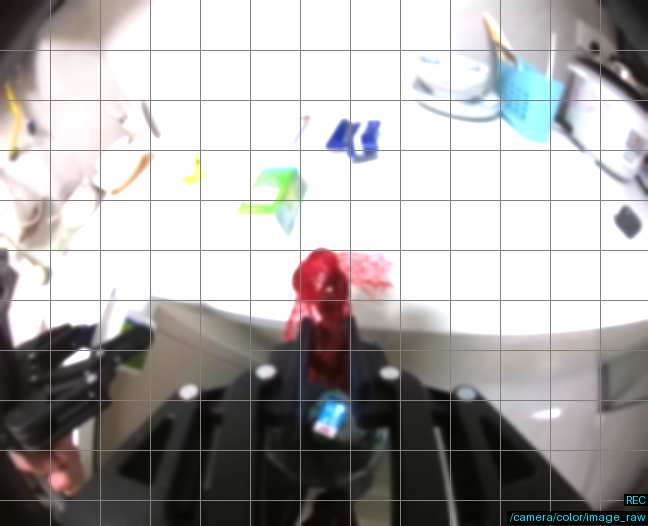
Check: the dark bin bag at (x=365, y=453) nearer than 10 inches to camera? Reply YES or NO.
NO.

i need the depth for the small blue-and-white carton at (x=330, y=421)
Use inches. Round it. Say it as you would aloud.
Twenty-four inches.

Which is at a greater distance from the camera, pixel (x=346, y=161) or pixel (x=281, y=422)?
Pixel (x=346, y=161).

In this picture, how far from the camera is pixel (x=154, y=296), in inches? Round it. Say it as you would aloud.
Six inches.

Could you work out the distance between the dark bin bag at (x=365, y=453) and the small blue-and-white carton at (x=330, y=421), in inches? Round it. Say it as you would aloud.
Eight inches.

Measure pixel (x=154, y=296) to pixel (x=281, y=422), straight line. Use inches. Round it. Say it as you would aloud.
Six inches.

